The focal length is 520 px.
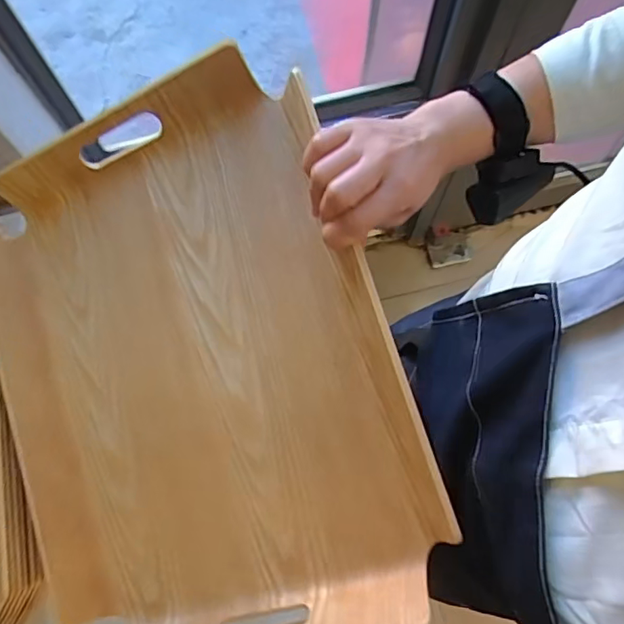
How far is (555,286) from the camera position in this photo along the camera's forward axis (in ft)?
0.868

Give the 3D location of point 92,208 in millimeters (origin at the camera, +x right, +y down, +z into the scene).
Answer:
(-196, -91, 467)

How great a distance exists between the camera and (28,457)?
17.32 inches

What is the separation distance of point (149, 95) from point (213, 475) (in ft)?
1.018

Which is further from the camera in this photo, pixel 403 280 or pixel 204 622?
pixel 403 280

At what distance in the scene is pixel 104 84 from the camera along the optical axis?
5.262ft

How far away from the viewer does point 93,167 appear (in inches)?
18.33

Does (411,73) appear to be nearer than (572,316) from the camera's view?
No

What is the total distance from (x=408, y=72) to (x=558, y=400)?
6.071ft

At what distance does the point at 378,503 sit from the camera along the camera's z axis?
1.244 feet

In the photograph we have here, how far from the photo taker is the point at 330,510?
39.0 cm

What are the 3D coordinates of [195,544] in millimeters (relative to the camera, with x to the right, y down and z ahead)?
(-96, 192, 416)

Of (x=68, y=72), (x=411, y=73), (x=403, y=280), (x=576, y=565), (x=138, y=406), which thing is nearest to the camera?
(x=576, y=565)

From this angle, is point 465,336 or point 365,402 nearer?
point 465,336

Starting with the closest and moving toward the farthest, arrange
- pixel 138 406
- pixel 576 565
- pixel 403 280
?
pixel 576 565, pixel 138 406, pixel 403 280

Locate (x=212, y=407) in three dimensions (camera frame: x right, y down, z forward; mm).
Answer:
(-82, 79, 422)

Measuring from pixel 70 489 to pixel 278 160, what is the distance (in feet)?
1.090

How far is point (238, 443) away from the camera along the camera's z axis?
41.6 centimetres

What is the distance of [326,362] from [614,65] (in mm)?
292

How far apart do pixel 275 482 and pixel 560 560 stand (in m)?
0.220

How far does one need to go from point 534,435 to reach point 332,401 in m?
0.174

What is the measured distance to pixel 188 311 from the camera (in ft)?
1.400

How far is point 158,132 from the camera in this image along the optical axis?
444mm
